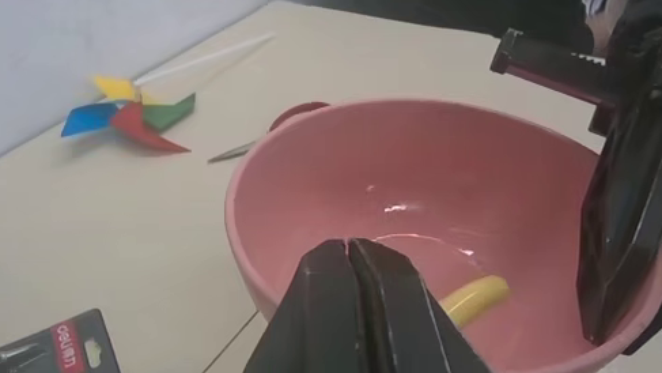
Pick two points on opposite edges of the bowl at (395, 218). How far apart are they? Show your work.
Actual size ≈ 12.4 cm
Opposite edges: (244, 162), (652, 315)
Size in the image = √((652 - 244)² + (315 - 162)²) = 436 px
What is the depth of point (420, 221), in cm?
22.4
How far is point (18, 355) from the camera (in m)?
0.401
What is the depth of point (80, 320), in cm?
42.4
